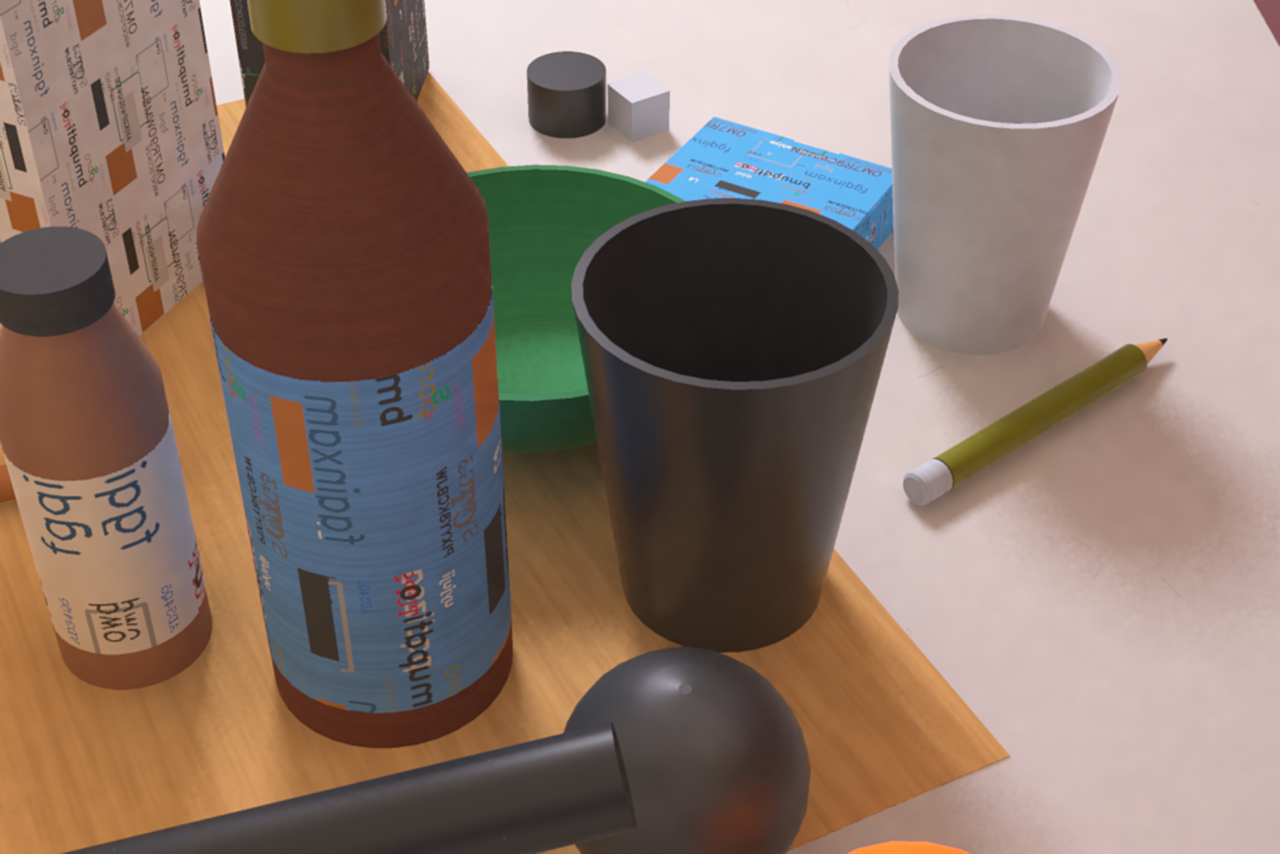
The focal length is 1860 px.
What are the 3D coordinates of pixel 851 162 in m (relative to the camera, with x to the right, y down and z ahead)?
(0.081, -0.101, 0.714)

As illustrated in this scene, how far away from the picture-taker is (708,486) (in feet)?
1.631

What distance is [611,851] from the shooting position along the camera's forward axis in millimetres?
450

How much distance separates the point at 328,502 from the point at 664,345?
132 mm

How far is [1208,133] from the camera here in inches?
30.64

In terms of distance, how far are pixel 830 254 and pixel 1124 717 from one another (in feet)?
0.514

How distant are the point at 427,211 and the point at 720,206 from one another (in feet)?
0.422

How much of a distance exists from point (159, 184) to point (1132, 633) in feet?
1.182

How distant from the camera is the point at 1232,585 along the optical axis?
1.880 feet

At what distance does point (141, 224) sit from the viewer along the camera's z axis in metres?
0.649

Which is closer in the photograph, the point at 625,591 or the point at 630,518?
the point at 630,518

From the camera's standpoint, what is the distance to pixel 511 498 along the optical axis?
0.602 meters

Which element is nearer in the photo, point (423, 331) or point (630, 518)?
point (423, 331)

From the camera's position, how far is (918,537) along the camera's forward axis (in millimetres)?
589

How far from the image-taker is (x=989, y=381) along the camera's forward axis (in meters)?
0.650

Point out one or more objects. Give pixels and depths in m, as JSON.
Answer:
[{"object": "bottle", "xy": [360, 386], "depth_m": 0.439}]

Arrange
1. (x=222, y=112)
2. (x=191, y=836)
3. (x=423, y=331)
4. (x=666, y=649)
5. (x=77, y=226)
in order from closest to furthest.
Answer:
(x=191, y=836)
(x=423, y=331)
(x=666, y=649)
(x=77, y=226)
(x=222, y=112)

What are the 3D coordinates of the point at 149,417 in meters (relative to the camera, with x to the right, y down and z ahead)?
(-0.129, -0.002, 0.490)
